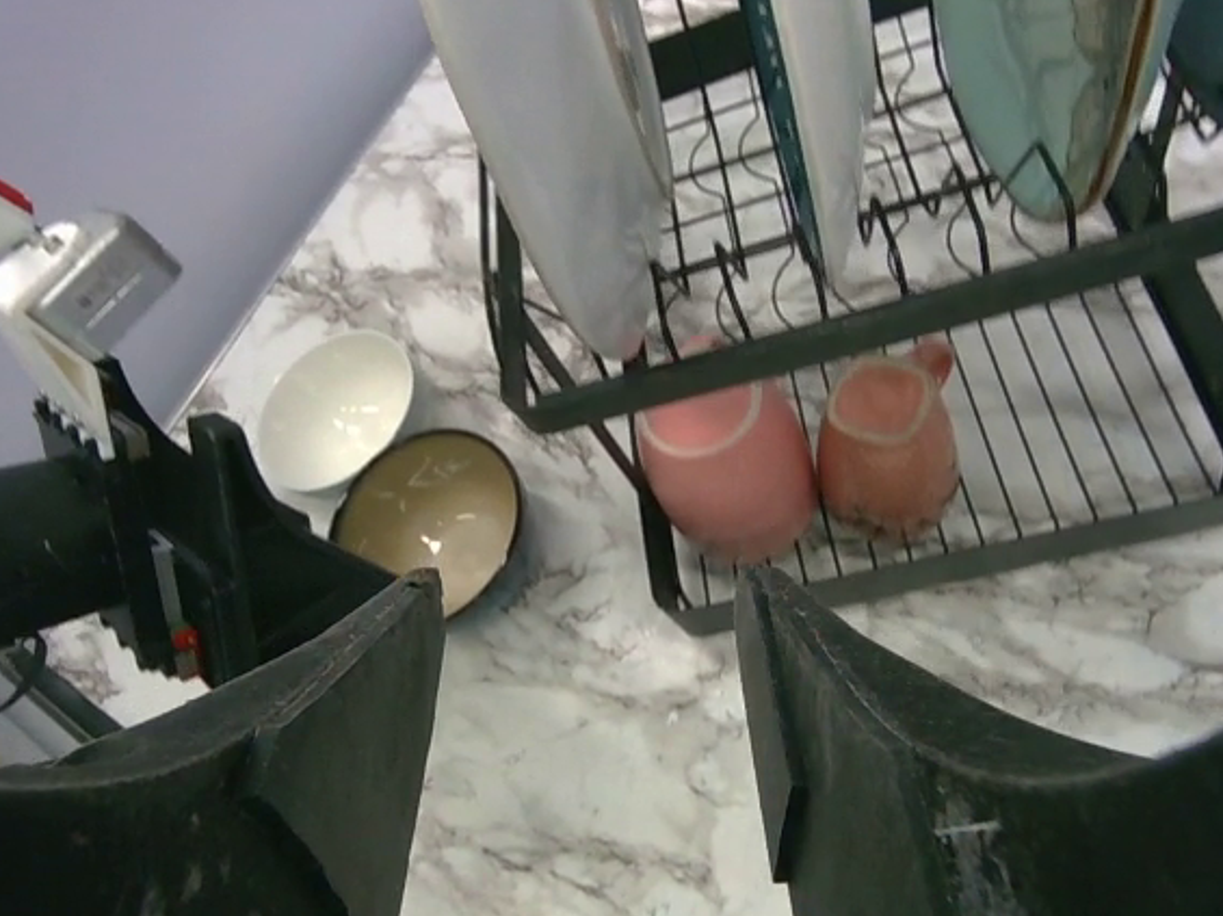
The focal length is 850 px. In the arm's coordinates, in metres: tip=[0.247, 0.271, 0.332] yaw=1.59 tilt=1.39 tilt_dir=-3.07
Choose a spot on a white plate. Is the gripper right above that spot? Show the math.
White plate: at (537, 31)
Going straight down, the gripper lands at: (828, 817)
Offset right in the image ≈ -0.002 m
Offset up in the image ≈ 0.116 m
Image right, in the arm's axes = (cos(yaw), sin(yaw)) = (cos(1.59), sin(1.59)) = (-0.019, 1.000)
Image up, in the arm's axes = (-sin(yaw), cos(yaw)) = (-1.000, -0.019)
Move = offset right * image right + offset up * image up = -0.002 * (-0.019, 1.000) + 0.116 * (-1.000, -0.019) = (-0.116, -0.004) m
Target = tip + move = (0.247, 0.271) + (-0.116, -0.004) = (0.131, 0.267) m
Distance to move = sqrt((-0.116)^2 + (-0.004)^2) = 0.116 m
Lined up (within 0.02 m)? 0.116 >= 0.02, so no
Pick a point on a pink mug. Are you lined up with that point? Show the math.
Pink mug: at (888, 451)
Going straight down, the gripper lands at: (828, 817)
Offset right in the image ≈ 0.057 m
Offset up in the image ≈ 0.131 m
Image right, in the arm's axes = (cos(yaw), sin(yaw)) = (cos(1.59), sin(1.59)) = (-0.019, 1.000)
Image up, in the arm's axes = (-sin(yaw), cos(yaw)) = (-1.000, -0.019)
Move = offset right * image right + offset up * image up = 0.057 * (-0.019, 1.000) + 0.131 * (-1.000, -0.019) = (-0.132, 0.055) m
Target = tip + move = (0.247, 0.271) + (-0.132, 0.055) = (0.115, 0.326) m
Distance to move = sqrt((-0.132)^2 + 0.055^2) = 0.143 m
Lined up (within 0.02 m)? 0.143 >= 0.02, so no
